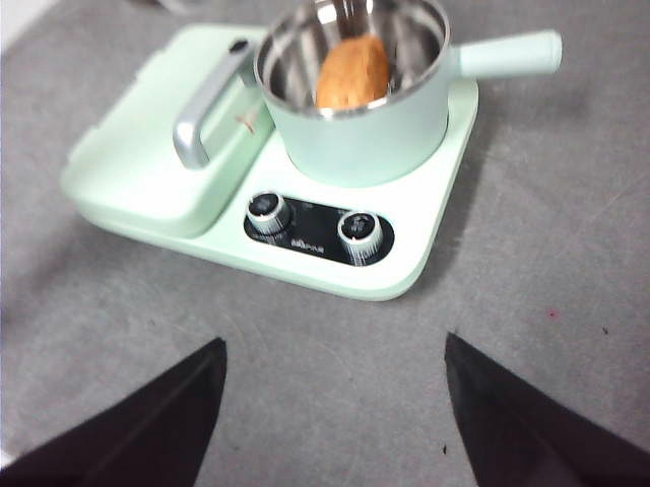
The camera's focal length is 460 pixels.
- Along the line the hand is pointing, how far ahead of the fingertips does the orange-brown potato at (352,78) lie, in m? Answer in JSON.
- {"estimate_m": 0.267}
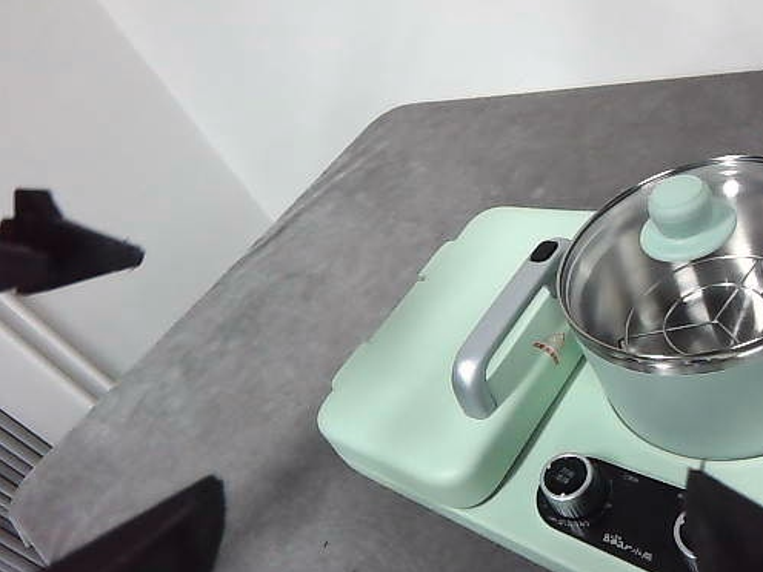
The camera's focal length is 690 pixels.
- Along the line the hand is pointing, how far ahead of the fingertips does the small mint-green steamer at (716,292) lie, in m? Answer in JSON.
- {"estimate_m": 0.238}
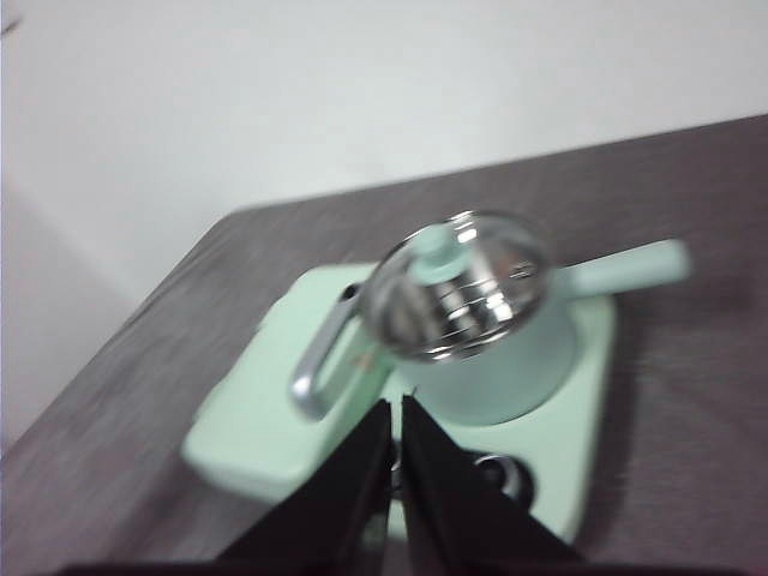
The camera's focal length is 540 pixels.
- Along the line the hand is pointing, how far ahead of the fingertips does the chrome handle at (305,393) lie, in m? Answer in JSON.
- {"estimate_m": 0.272}
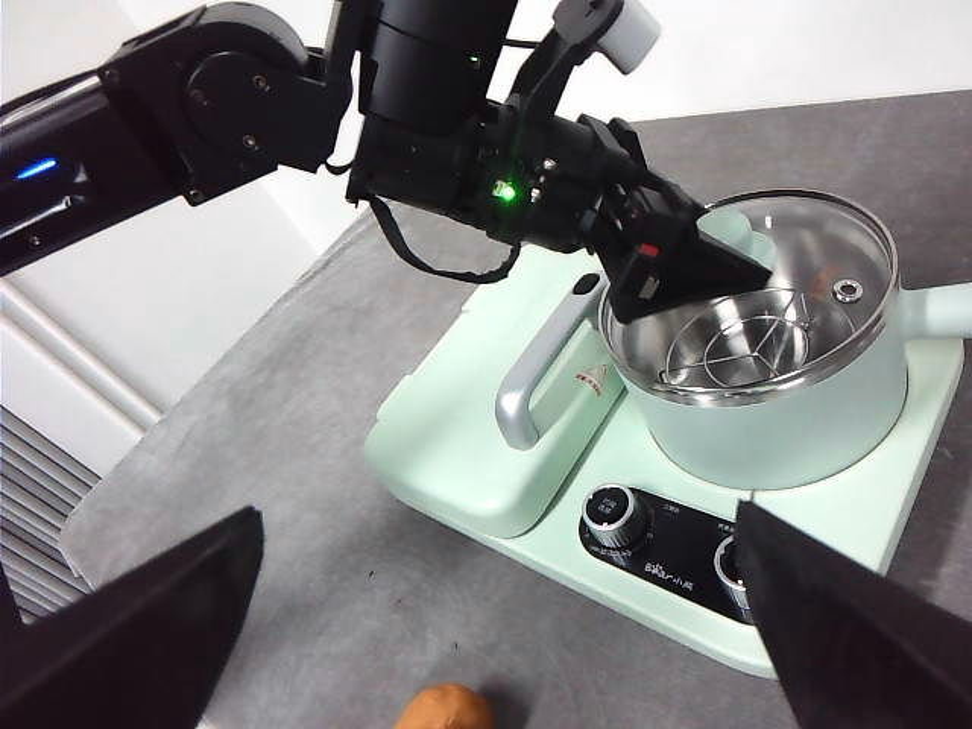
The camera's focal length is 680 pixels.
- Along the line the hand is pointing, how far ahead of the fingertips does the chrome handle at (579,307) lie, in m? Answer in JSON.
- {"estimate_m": 0.336}
